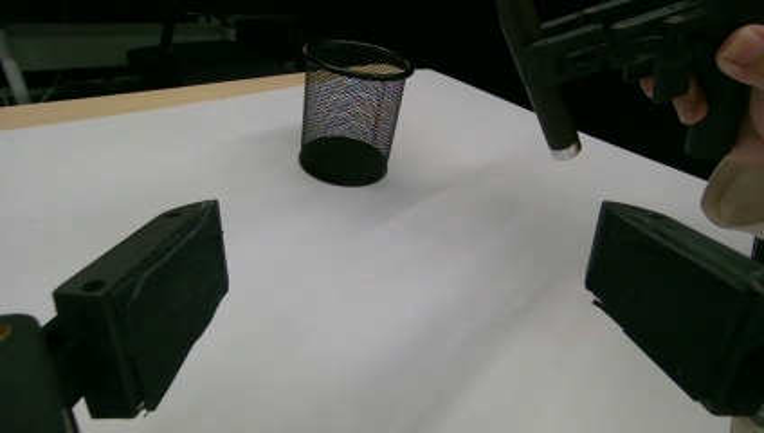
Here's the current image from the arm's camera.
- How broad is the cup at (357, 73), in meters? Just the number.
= 0.075
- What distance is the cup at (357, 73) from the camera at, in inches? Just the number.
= 11.1
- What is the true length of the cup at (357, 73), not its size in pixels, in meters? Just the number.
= 0.128
